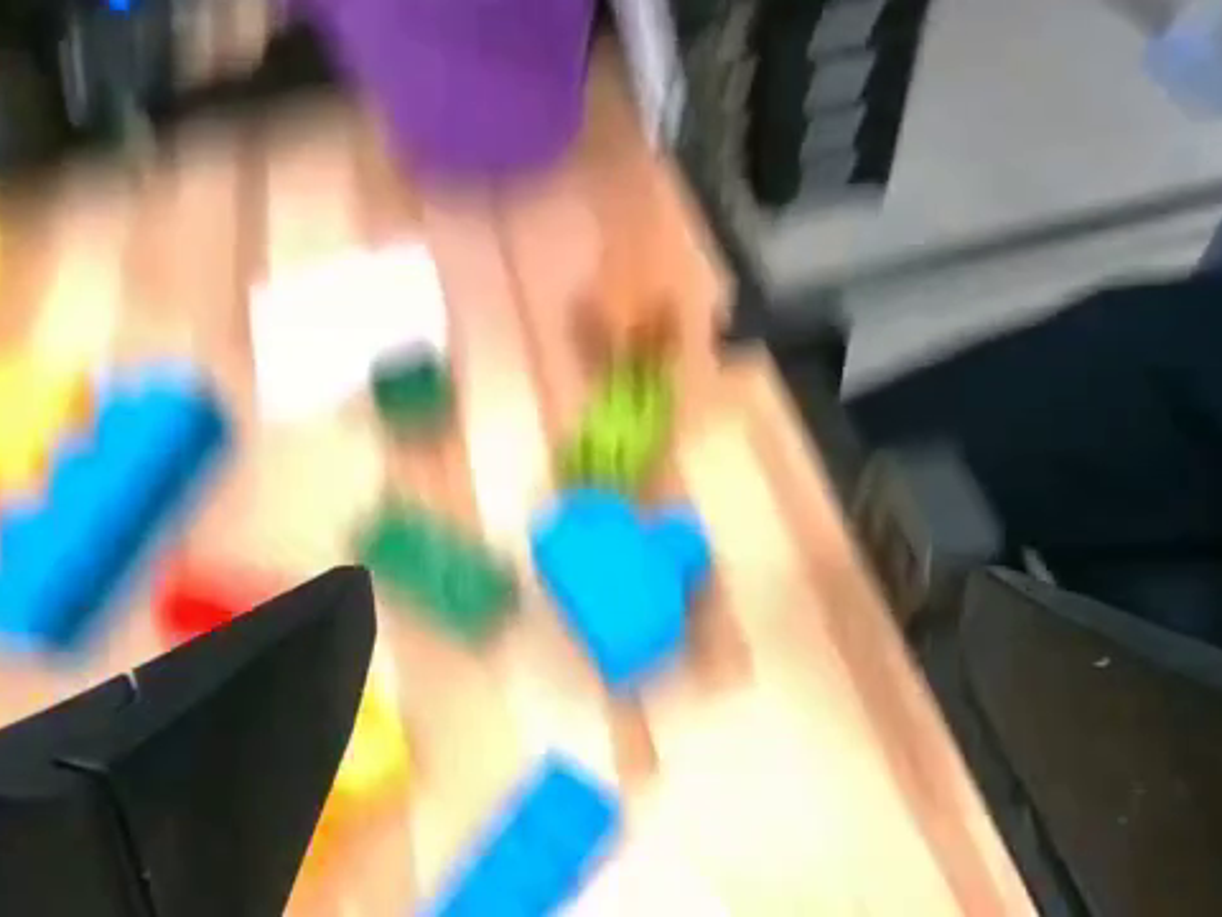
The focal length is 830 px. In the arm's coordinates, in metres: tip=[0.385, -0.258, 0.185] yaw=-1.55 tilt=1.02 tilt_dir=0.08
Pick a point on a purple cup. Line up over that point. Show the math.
Purple cup: pixel (464, 67)
Going straight down, the gripper lands at: (699, 905)
Gap right in the image ≈ -0.084 m
Gap up in the image ≈ 0.336 m
Image right, in the arm's axes = (cos(yaw), sin(yaw)) = (cos(-1.55), sin(-1.55)) = (0.021, -1.000)
Image up, in the arm's axes = (-sin(yaw), cos(yaw)) = (1.000, 0.021)
Move = gap right × image right + gap up × image up = -0.084 × (0.021, -1.000) + 0.336 × (1.000, 0.021) = (0.334, 0.091) m
Goal = tip + move = (0.385, -0.258) + (0.334, 0.091) = (0.719, -0.167) m
Length of the move = √(0.334² + 0.091²) = 0.346 m
Lined up before the move (within 0.02 m)? 0.346 ≥ 0.02, so no
